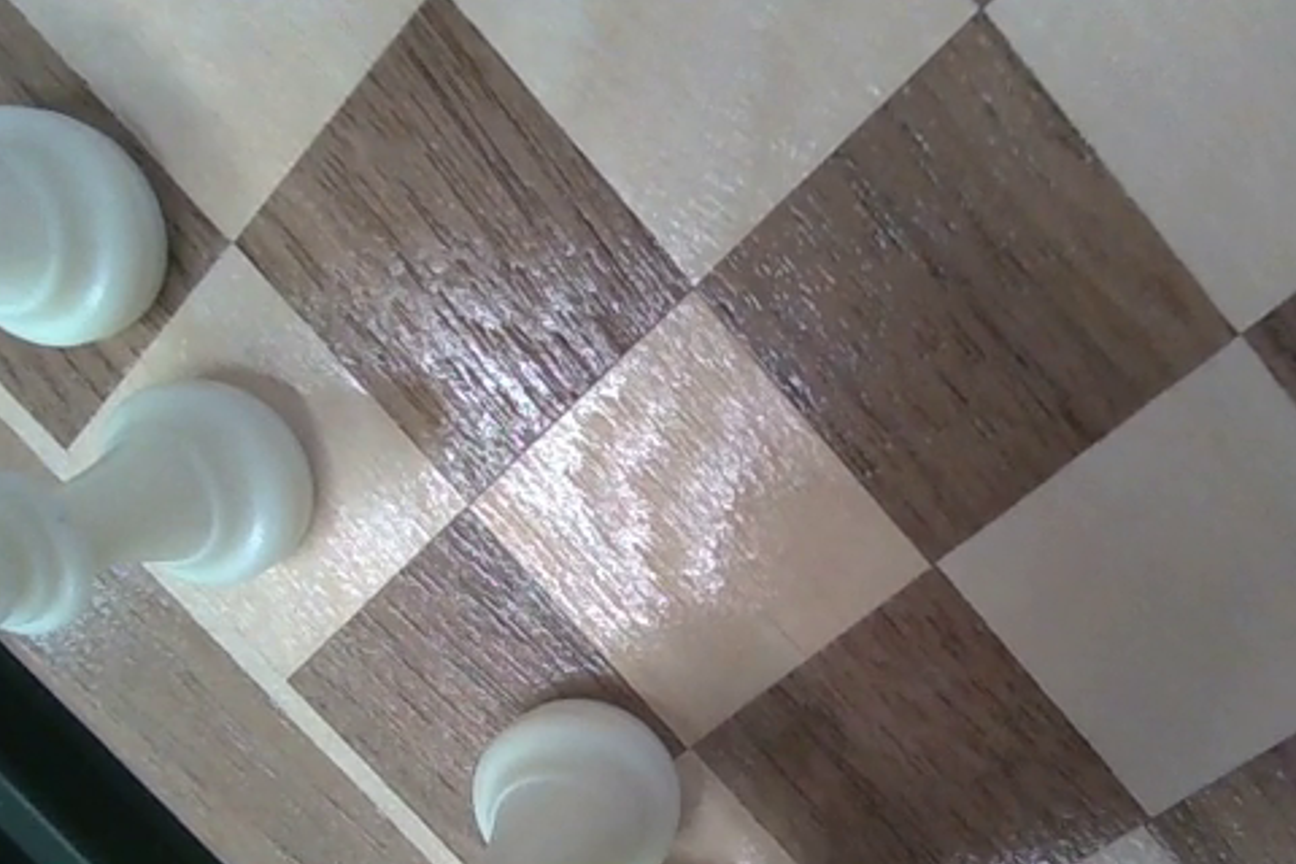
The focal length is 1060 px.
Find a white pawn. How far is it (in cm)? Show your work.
Pixel: (52, 241)
Edges: (51, 112), (51, 344)
Span in the image = 344 − 112 = 232 px
True span ≈ 1.9 cm
Depth = focal length × true span / span in the image = 1060 × 1.9 / 232 = 8.7 cm
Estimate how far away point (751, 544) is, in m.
0.093
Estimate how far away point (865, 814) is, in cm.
10.0
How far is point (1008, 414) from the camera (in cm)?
8.5
